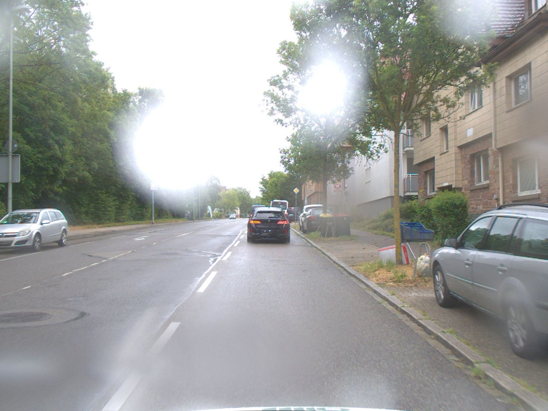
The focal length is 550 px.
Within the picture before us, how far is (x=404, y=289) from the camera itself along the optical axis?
10181 millimetres

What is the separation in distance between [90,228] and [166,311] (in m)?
36.1

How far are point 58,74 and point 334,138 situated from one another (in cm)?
1652

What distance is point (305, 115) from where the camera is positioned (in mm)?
27993

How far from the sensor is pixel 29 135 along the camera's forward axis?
34.0 meters

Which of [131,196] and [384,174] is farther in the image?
[131,196]

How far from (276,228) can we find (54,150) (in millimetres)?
17403

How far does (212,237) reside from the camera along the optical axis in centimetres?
2819

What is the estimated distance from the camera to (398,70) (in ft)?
37.9

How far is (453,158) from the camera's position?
22.9 meters

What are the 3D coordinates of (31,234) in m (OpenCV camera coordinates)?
(-8.58, 0.98, 19.62)

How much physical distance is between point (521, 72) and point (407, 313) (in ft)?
41.1

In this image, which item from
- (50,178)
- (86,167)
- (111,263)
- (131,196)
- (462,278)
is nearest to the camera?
(462,278)

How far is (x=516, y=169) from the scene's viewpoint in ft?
59.9

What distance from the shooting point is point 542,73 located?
16.0 m

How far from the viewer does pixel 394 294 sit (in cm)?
964

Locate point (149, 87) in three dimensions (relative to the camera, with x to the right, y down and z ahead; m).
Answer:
(-15.93, -14.50, 71.02)

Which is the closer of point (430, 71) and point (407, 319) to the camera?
point (407, 319)

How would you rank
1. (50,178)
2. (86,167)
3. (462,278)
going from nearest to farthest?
(462,278), (50,178), (86,167)

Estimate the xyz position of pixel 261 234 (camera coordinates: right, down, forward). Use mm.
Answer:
(-515, 1158, 23224)

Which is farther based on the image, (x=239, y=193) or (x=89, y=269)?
(x=239, y=193)

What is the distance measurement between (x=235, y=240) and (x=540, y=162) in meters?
13.4

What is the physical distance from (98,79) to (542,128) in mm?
26538
